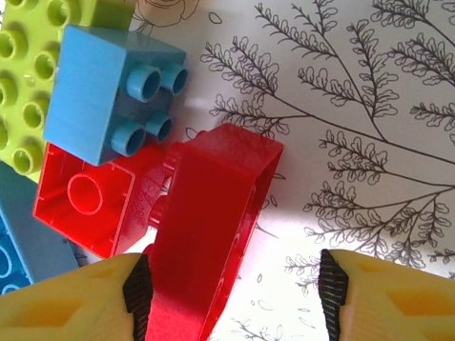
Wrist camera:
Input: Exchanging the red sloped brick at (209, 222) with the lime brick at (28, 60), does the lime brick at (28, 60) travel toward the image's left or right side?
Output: right
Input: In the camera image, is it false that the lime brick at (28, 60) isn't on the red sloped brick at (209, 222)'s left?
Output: yes
